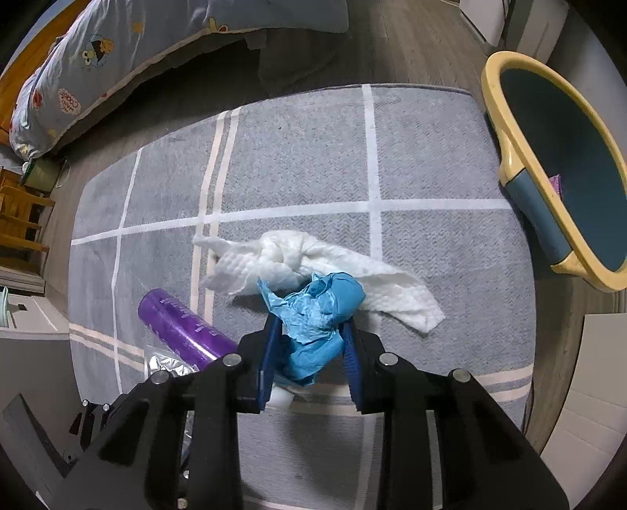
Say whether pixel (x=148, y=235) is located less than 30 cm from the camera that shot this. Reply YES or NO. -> YES.
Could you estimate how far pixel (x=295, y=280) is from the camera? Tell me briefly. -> Looks like 13.1 cm.
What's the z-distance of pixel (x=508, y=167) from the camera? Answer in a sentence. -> I'd say 11.0 cm.
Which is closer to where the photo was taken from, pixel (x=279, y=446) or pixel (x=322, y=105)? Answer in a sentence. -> The nearer one is pixel (x=279, y=446).
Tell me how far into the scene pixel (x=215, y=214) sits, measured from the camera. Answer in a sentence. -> It's roughly 17.3 cm from the lens.
